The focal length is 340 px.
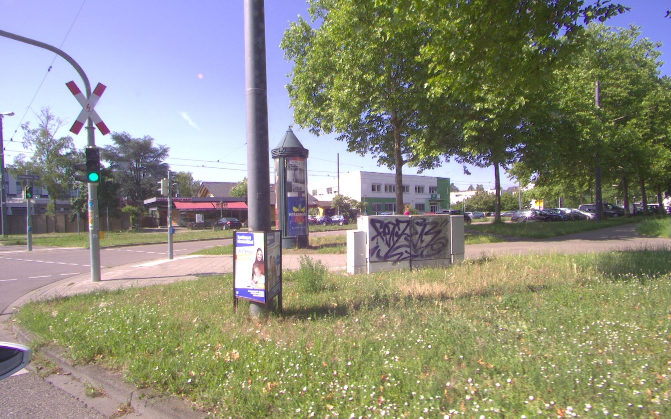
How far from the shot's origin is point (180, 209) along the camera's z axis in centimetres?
4400

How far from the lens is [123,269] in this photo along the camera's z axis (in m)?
10.4

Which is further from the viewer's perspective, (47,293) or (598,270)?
(47,293)

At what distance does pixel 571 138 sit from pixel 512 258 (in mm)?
19747

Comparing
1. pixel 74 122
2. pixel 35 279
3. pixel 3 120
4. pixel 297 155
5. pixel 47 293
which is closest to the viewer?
pixel 47 293

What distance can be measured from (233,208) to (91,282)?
133 ft

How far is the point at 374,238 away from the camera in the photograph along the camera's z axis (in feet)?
27.6

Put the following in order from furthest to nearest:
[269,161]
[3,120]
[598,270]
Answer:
[3,120] > [598,270] > [269,161]

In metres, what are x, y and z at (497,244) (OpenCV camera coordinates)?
(7.41, 1.26, 15.71)

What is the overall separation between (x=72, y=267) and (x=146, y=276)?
3907mm

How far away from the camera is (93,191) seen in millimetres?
38029

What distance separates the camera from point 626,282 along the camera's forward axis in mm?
6147

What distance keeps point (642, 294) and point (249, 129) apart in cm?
632

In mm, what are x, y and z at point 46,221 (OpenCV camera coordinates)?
(-35606, 650, 42255)

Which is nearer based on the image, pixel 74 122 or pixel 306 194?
pixel 74 122

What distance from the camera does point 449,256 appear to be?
356 inches

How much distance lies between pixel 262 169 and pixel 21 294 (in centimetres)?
637

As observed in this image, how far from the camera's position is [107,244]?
17.4 meters

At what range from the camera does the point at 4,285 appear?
8071 mm

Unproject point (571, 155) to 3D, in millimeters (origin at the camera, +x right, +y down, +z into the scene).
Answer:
(16393, -4048, 23860)

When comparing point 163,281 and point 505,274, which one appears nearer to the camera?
point 505,274

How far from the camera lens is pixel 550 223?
28479 millimetres

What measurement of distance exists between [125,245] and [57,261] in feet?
18.2
